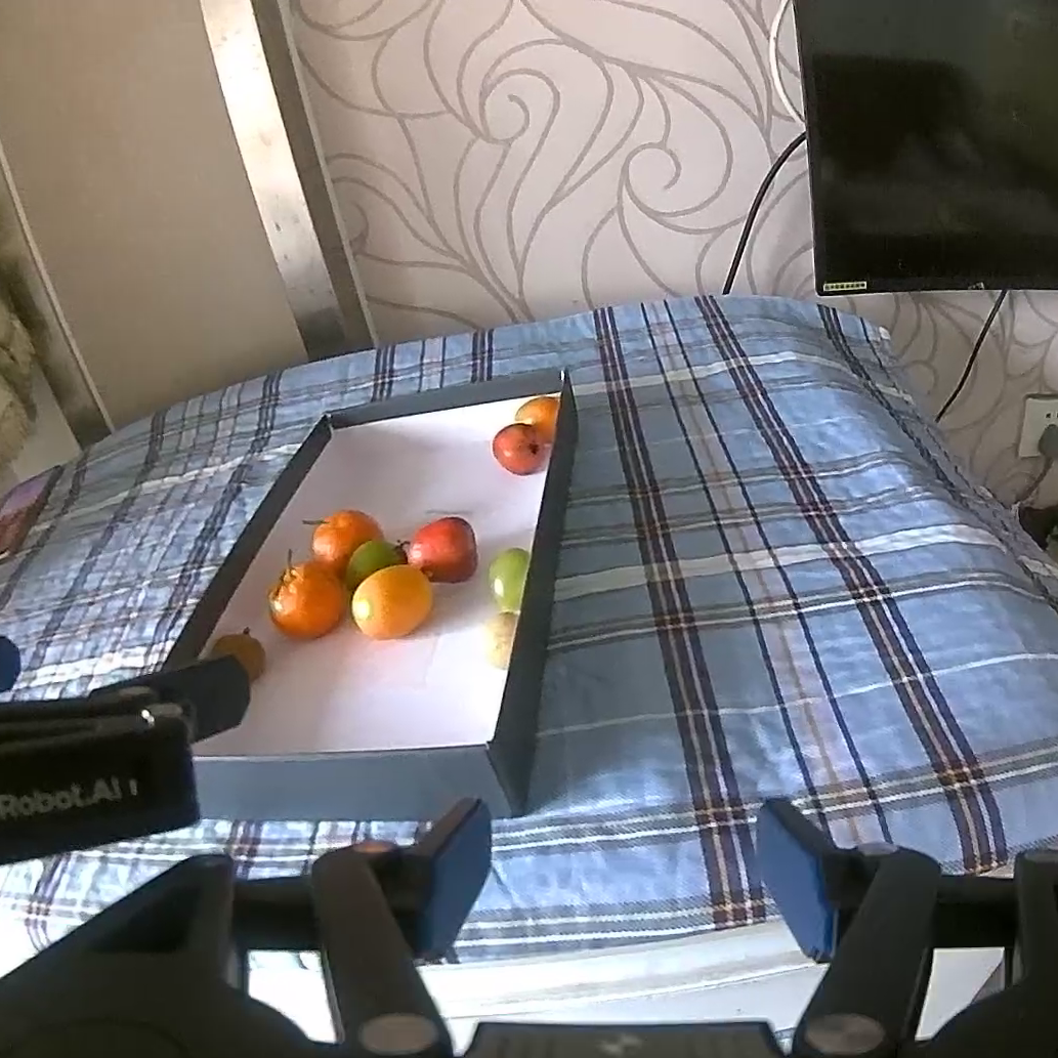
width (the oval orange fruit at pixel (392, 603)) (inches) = 1.5
